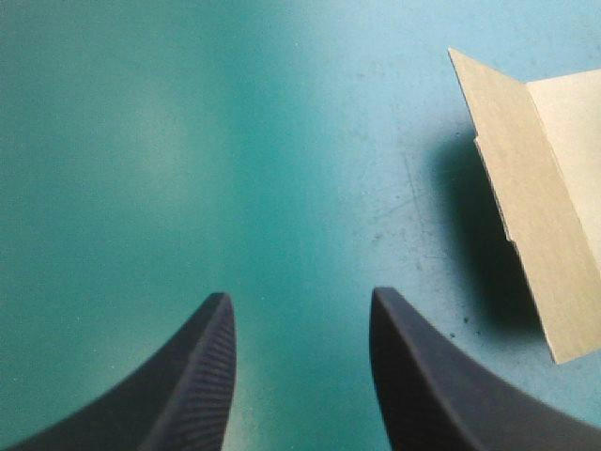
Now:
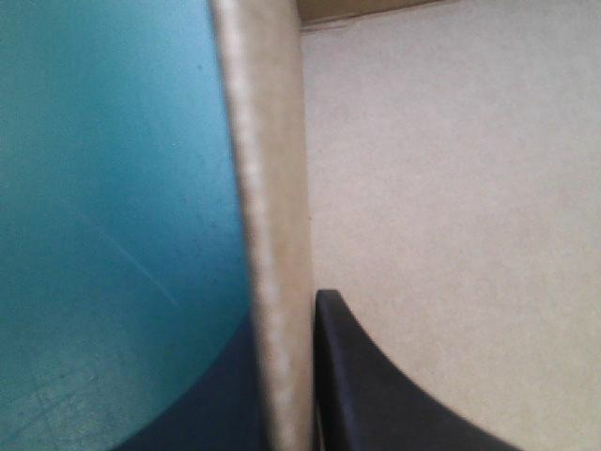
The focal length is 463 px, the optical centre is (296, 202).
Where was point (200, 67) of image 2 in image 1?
out of view
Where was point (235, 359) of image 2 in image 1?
on the gripper
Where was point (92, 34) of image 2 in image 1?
out of view
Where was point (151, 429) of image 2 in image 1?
on the gripper
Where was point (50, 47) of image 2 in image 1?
out of view
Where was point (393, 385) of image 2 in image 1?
on the gripper
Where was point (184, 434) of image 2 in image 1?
on the gripper
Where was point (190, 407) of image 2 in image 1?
on the gripper
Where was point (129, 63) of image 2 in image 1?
out of view
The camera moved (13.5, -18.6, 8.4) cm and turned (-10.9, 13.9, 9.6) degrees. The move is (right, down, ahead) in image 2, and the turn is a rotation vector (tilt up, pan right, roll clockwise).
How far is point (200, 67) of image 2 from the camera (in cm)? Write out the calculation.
Match in image 1: out of view, so can't triangulate
Depth ≈ 27.8 cm
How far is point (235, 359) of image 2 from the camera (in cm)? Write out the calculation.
Match in image 1: it moves with the camera, so can't triangulate
Depth ≈ 8.5 cm
